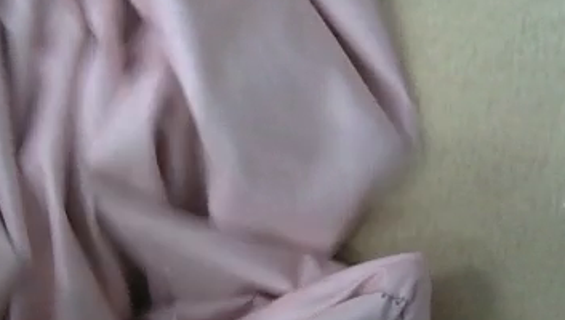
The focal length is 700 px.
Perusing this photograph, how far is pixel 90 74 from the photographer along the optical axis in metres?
0.127

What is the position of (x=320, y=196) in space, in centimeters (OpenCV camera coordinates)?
(0.7, 0.6, 11.9)

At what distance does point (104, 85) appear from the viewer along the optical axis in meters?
0.125

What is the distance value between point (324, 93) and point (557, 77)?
37 millimetres

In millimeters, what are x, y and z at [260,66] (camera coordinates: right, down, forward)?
(-3, -15, 115)

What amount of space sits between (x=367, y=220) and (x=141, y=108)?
4.6cm

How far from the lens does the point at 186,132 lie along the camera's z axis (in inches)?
4.77

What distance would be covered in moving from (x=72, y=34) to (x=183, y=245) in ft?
0.141

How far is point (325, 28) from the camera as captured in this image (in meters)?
0.117

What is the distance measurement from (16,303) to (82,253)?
0.050 feet

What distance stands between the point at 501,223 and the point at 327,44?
41 millimetres

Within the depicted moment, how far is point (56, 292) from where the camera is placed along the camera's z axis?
0.124 m

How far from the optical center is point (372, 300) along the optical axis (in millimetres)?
110

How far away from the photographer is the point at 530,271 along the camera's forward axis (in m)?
0.110

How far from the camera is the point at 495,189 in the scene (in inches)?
4.39

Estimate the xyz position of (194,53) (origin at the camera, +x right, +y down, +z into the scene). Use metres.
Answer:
(-0.014, -0.016, 0.112)

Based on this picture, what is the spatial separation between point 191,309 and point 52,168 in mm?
35

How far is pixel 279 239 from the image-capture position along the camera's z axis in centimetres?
12.2

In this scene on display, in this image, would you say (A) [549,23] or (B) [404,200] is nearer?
(A) [549,23]

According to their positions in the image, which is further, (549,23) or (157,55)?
(157,55)

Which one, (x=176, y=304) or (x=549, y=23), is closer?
(x=549, y=23)
